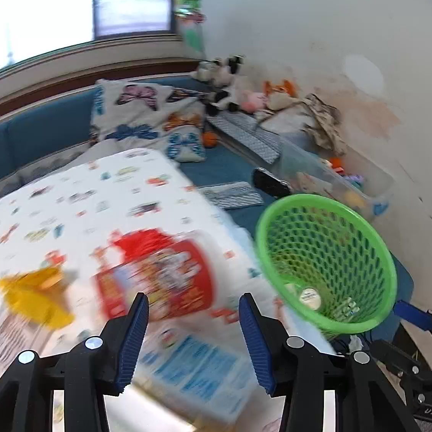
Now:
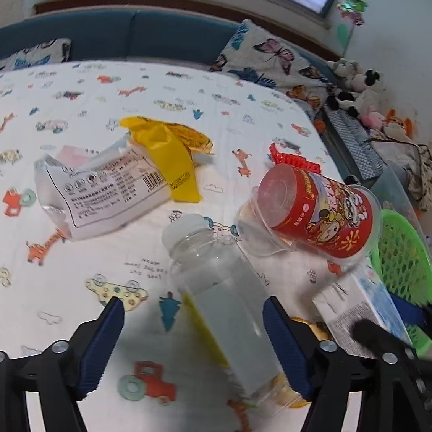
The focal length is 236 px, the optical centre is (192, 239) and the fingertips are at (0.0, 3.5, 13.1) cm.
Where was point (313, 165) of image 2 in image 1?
[149, 234]
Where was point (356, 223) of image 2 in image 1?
[188, 284]
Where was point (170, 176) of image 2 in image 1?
[40, 317]
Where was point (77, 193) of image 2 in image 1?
out of view
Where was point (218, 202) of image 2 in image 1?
[88, 313]
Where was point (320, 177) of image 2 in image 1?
[127, 268]
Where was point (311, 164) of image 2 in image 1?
[147, 233]
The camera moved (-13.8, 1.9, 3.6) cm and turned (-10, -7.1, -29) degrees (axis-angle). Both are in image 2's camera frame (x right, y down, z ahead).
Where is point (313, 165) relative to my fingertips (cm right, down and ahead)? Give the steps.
In image 1: (149, 234)
Lens distortion: too large to triangulate
Depth ≈ 23.9 cm
Right of the camera ≈ 14.1 cm
Down from the camera ≈ -8.6 cm
Offset = (right, down, depth) - fingertips = (14.1, -8.6, 23.9) - (0.0, 3.5, 13.1) = (14.1, -12.1, 10.8) cm
Between the fingers? no
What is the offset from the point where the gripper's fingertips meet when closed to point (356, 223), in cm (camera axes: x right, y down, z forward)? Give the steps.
In image 1: (188, 284)
Lens distortion: too large to triangulate
Depth ≈ 17.3 cm
Right of the camera ≈ 14.7 cm
Down from the camera ≈ -1.5 cm
Offset = (right, down, depth) - fingertips = (14.7, -1.5, 17.3) - (0.0, 3.5, 13.1) = (14.7, -5.0, 4.2) cm
Between the fingers? no
